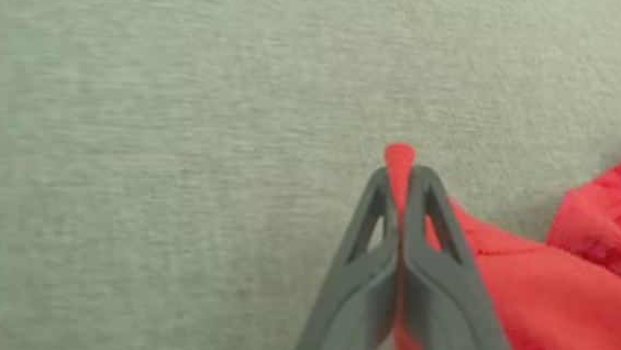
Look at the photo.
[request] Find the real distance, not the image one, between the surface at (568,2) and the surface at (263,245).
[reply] around 21.1 cm
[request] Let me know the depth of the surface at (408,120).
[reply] around 17.1 cm
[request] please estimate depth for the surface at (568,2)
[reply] around 25.2 cm
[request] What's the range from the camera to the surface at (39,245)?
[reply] around 12.4 cm
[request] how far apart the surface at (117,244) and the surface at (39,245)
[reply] around 1.5 cm
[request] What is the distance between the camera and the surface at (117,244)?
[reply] around 12.8 cm
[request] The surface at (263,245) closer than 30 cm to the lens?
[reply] yes
